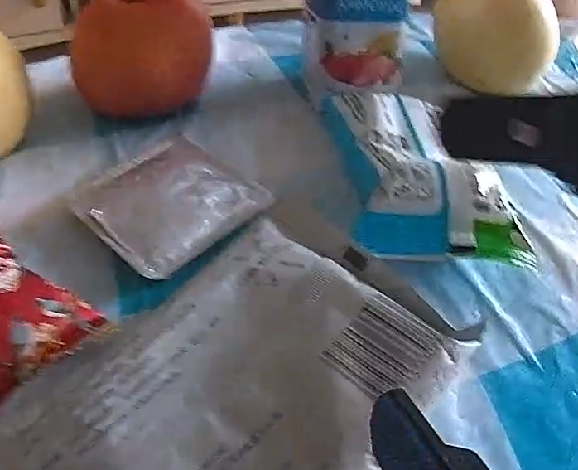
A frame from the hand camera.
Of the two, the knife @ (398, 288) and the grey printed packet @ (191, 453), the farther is the knife.
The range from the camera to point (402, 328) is 15.0 cm.
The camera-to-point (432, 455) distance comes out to 8.5 cm.
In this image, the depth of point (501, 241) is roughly 18.3 cm.
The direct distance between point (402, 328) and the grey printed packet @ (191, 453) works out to 7.1 cm.
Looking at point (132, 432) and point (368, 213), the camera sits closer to point (132, 432).
